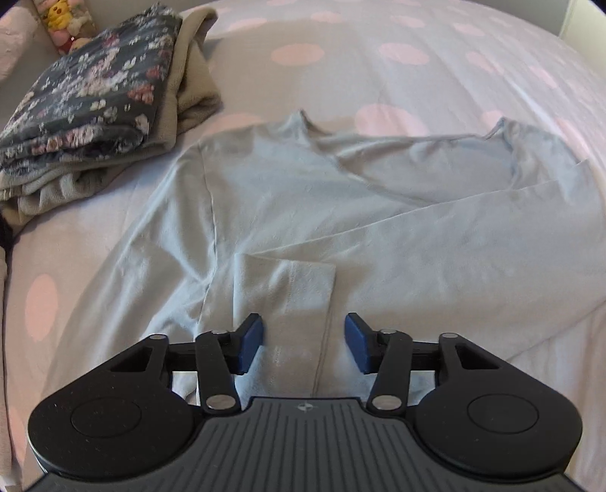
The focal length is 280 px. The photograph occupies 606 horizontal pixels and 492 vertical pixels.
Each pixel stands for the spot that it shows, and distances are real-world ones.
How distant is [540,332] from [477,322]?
64mm

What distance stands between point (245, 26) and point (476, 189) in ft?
1.478

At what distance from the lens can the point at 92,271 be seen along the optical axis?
195 millimetres

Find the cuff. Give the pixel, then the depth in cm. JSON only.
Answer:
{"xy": [284, 288], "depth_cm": 16.9}

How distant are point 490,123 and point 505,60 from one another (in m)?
0.248

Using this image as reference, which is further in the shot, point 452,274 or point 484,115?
point 484,115

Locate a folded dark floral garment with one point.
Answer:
(87, 98)

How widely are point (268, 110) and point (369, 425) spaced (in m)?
0.271

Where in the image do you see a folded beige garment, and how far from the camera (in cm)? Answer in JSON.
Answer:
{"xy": [189, 95], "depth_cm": 23.2}

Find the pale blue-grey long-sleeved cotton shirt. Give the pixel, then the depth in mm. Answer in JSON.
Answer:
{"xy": [303, 197], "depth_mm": 206}

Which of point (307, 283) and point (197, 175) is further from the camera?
point (197, 175)

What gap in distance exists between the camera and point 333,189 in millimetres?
207

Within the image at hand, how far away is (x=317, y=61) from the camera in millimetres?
288

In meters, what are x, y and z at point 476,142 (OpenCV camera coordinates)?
(0.168, -0.106, 0.224)

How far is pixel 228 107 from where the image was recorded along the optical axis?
25.8 centimetres

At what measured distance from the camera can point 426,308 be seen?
168mm

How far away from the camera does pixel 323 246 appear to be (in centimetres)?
18.9

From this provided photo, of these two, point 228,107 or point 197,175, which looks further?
point 228,107

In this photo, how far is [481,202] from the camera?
196mm

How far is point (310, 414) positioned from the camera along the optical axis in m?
0.055

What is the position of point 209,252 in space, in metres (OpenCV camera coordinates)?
(-0.070, 0.002, 0.193)
